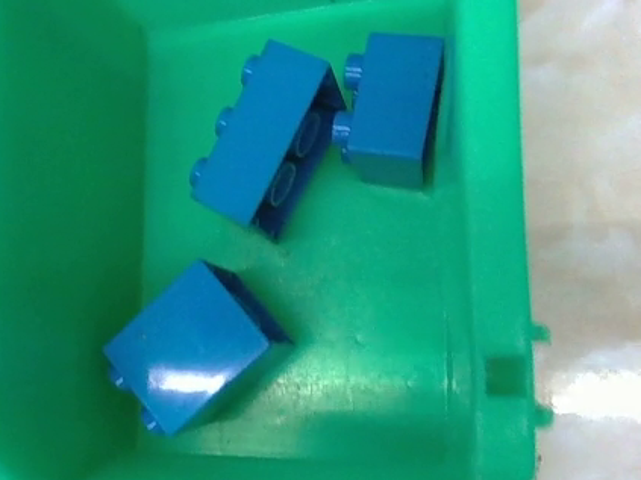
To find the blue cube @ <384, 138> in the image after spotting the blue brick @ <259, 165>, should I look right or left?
Right.
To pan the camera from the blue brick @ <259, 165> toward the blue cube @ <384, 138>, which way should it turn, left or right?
Right.
